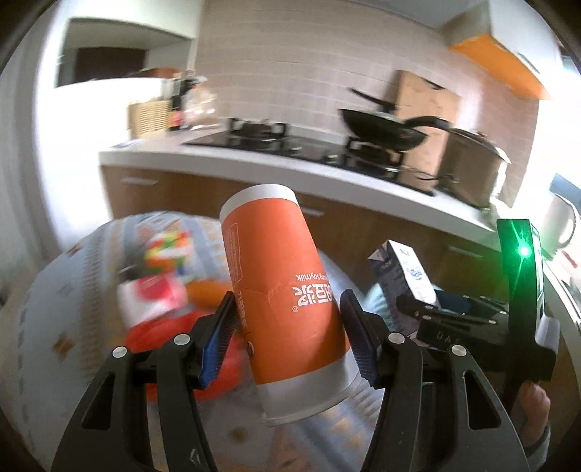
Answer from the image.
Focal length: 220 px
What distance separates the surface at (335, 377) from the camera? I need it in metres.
0.085
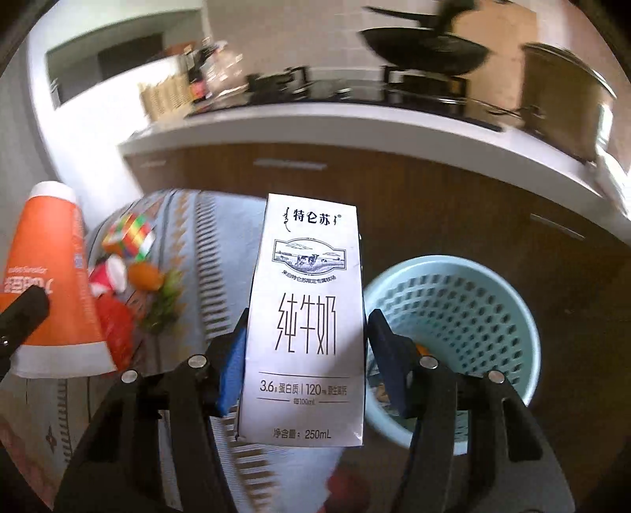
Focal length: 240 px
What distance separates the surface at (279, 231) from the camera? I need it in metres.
0.128
